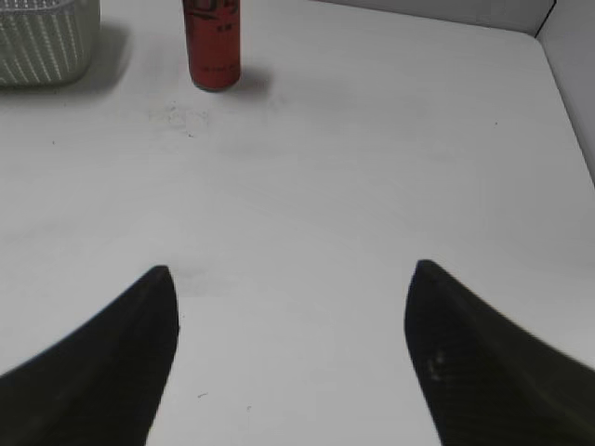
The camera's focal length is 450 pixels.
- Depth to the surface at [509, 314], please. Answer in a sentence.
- The camera's distance to the surface at [509, 314] comes out to 14.2 inches.
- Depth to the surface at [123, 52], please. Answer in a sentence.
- The camera's distance to the surface at [123, 52] comes out to 20.4 inches.
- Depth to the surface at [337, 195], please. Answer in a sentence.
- The camera's distance to the surface at [337, 195] comes out to 16.5 inches.
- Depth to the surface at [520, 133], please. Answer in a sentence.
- The camera's distance to the surface at [520, 133] comes out to 19.4 inches.
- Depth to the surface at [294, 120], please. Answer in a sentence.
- The camera's distance to the surface at [294, 120] comes out to 18.7 inches.
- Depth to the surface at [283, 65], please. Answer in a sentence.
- The camera's distance to the surface at [283, 65] comes out to 20.9 inches.
